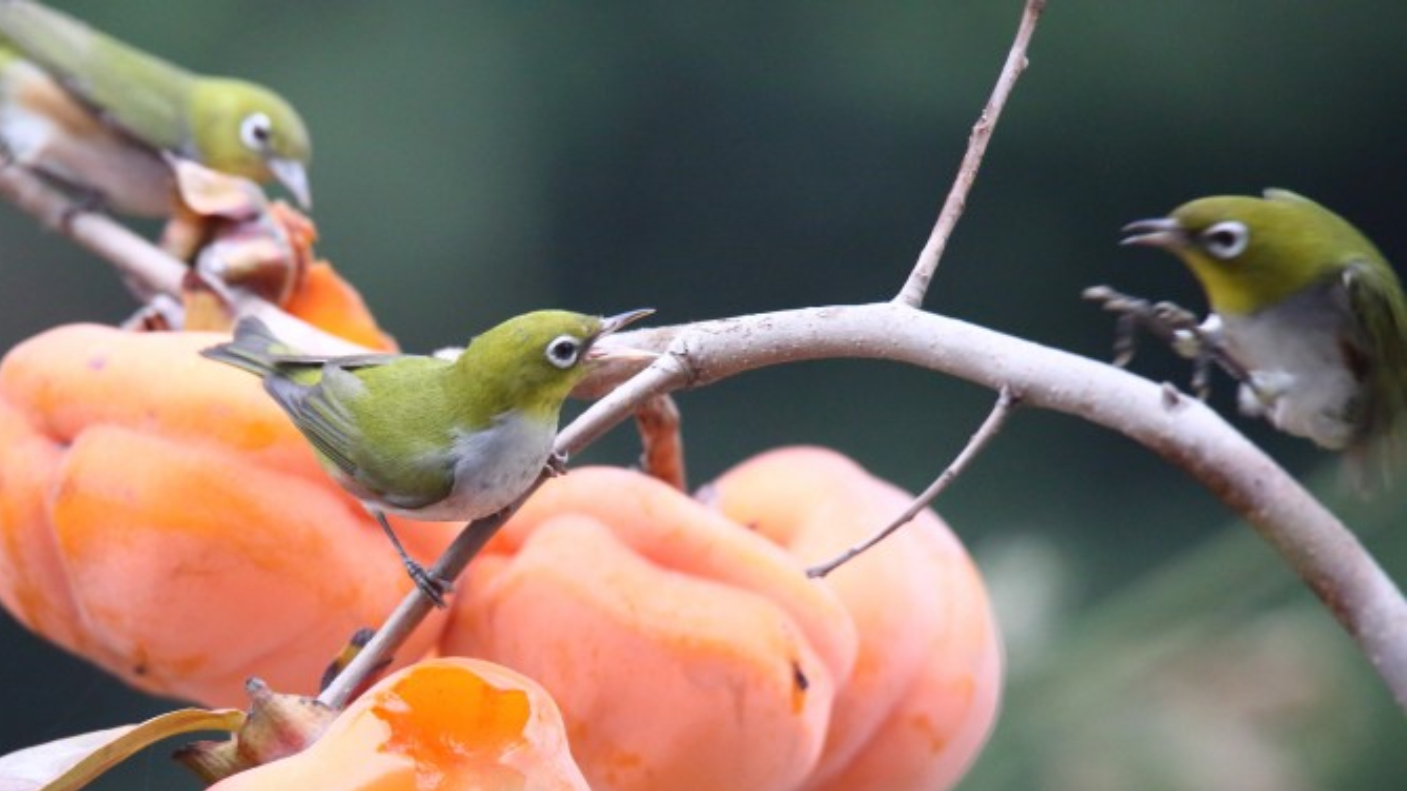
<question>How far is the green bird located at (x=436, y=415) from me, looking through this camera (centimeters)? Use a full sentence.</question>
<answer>In camera coordinates, the green bird located at (x=436, y=415) has a depth of 69.8 cm.</answer>
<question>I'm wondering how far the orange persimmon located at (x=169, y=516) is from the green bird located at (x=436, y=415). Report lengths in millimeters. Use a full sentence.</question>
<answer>The green bird located at (x=436, y=415) and the orange persimmon located at (x=169, y=516) sit about 79 mm from each other.</answer>
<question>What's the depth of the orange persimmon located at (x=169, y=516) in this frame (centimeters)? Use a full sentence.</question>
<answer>The orange persimmon located at (x=169, y=516) lies at roughly 64.6 cm from the camera.</answer>
